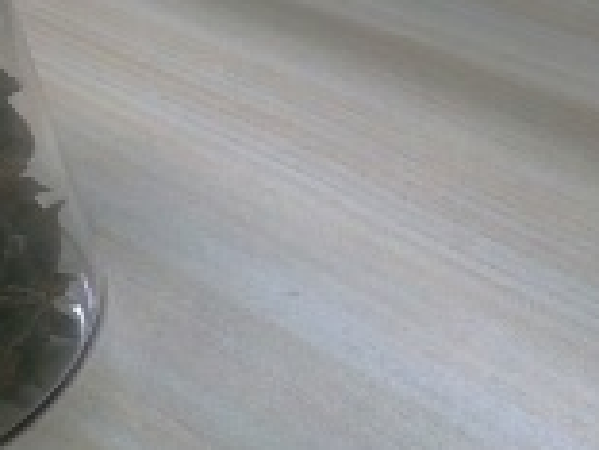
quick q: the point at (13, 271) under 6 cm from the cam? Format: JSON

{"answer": false}

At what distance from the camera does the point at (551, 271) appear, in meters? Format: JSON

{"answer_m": 0.141}

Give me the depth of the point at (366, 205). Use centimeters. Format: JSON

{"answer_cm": 15.5}

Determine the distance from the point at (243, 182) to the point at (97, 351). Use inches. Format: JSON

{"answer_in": 1.7}

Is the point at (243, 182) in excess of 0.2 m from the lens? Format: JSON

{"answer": false}

